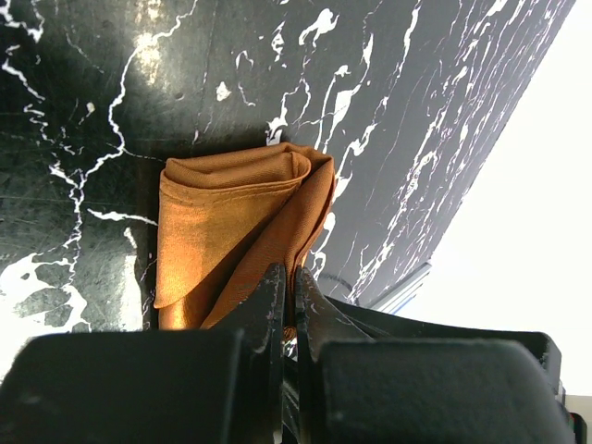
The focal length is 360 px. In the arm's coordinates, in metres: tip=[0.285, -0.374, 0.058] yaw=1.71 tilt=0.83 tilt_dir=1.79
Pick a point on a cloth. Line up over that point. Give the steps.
Cloth: at (241, 212)
Where the gripper would land: (263, 250)
Offset right in the image ~ -0.002 m
Offset up in the image ~ 0.019 m
Image right, in the arm's axes = (cos(yaw), sin(yaw)) = (cos(1.71), sin(1.71)) = (-0.139, 0.990)
Image up, in the arm's axes = (-sin(yaw), cos(yaw)) = (-0.990, -0.139)
Move = offset right * image right + offset up * image up = -0.002 * (-0.139, 0.990) + 0.019 * (-0.990, -0.139) = (-0.019, -0.005) m
Target = tip + move = (0.285, -0.374) + (-0.019, -0.005) = (0.266, -0.379) m
Length of the move = sqrt((-0.019)**2 + (-0.005)**2) = 0.01965 m
Lined up already (within 0.02 m)? 0.01965 < 0.02, so yes
